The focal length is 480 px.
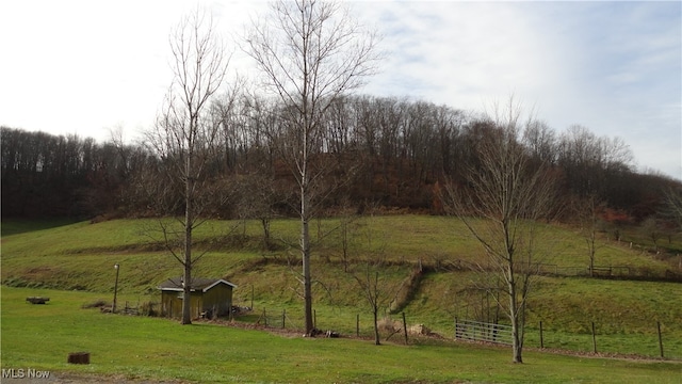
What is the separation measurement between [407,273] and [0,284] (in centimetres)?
3921

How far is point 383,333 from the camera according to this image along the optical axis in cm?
2377

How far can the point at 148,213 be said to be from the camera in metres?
69.4

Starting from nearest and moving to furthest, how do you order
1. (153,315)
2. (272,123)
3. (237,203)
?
(153,315)
(272,123)
(237,203)

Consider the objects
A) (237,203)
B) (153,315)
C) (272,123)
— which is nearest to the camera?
(153,315)

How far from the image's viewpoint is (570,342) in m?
24.9

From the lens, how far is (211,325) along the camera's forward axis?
25.3 m

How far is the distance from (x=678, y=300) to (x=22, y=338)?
37.3 metres

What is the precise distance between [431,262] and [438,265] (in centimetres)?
112

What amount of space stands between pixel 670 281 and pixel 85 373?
41.3 m

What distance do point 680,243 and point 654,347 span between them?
44.7 m

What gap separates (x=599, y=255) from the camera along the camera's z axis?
44875mm

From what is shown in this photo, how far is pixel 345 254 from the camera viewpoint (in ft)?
141

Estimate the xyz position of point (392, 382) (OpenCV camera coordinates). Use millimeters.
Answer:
(1175, 4323, 10922)

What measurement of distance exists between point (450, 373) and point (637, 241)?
178 feet

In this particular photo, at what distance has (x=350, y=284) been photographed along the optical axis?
1517 inches

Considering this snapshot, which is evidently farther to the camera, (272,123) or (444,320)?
(272,123)

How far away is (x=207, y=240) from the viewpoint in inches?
2122

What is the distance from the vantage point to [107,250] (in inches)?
2153

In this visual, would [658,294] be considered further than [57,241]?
No

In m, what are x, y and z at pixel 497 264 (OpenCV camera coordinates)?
(5.94, 2.74, 18.28)

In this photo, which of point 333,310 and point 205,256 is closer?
point 333,310

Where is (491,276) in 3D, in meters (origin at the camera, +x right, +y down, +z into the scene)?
(9.40, 5.28, 29.97)
